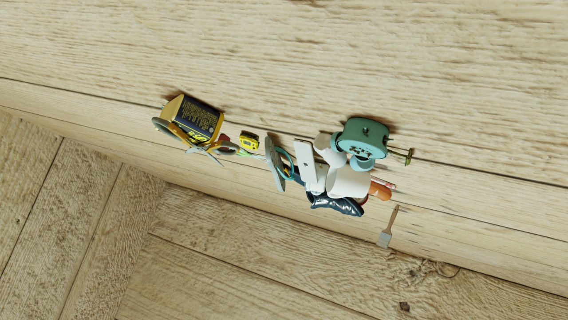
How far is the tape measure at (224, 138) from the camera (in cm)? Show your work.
Opposite edges: (223, 133), (223, 149)
True size across the line of sight ≈ 4.6 cm
Apparent size = 149 - 133 = 16 px
Focal length ≈ 410 px
Depth = focal length · true size / apparent size = 410 · 4.6 / 16 = 117.9 cm
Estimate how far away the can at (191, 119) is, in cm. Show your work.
Opposite edges: (164, 105), (217, 135)
True size across the line of sight ≈ 13.8 cm
Apparent size = √((217 - 164)² + (135 - 105)²) = 61 px
Depth = focal length · true size / apparent size = 410 · 13.8 / 61 = 92.8 cm
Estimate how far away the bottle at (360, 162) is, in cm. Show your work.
Opposite edges: (349, 161), (373, 166)
True size across the line of sight ≈ 5.1 cm
Apparent size = √((373 - 349)² + (166 - 161)²) = 25 px
Depth = focal length · true size / apparent size = 410 · 5.1 / 25 = 83.6 cm
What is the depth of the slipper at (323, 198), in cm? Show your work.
Opposite edges: (293, 174), (363, 214)
True size across the line of sight ≈ 23.5 cm
Apparent size = √((363 - 293)² + (214 - 174)²) = 81 px
Depth = focal length · true size / apparent size = 410 · 23.5 / 81 = 119.0 cm
